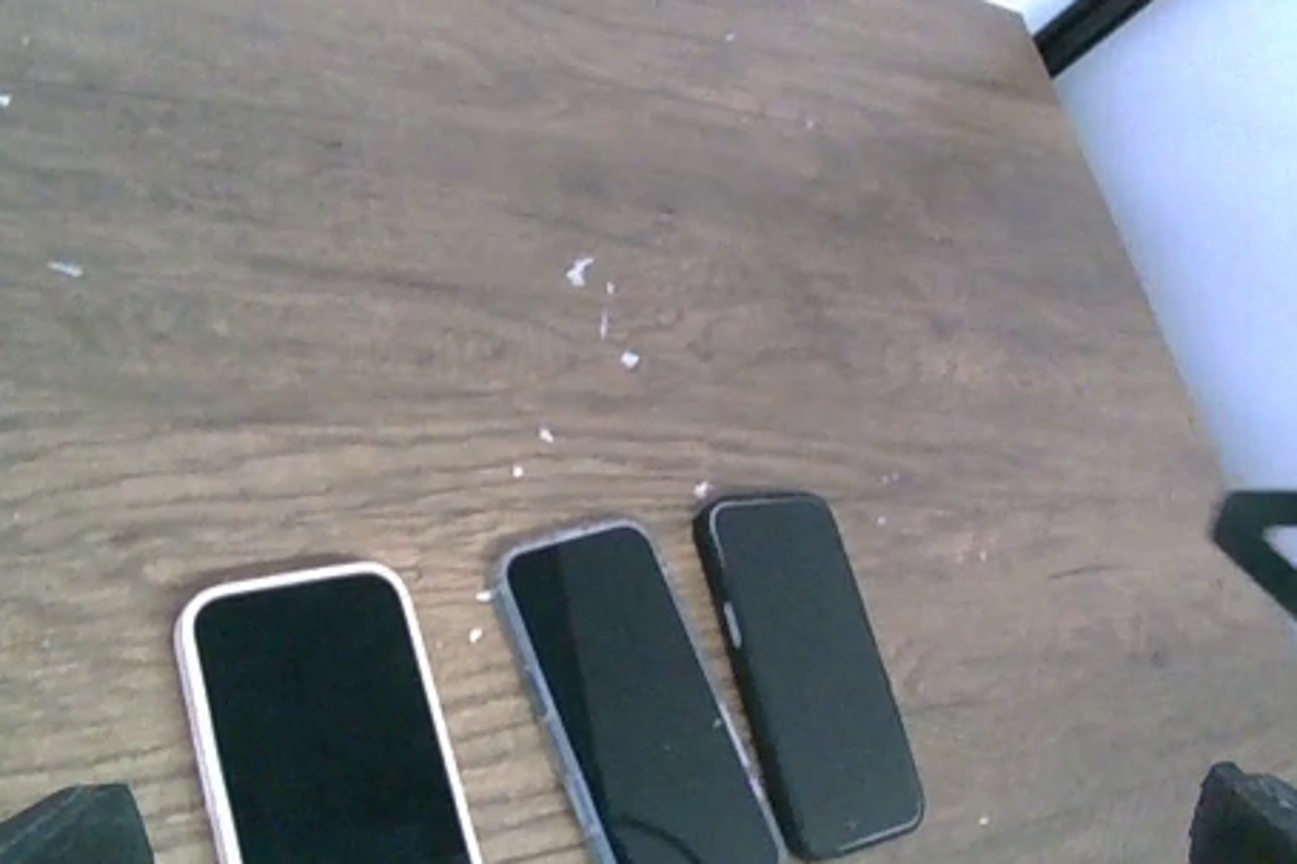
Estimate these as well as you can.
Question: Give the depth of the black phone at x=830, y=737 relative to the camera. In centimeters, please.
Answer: Its depth is about 45.8 cm.

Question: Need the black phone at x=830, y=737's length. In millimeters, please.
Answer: 151 mm.

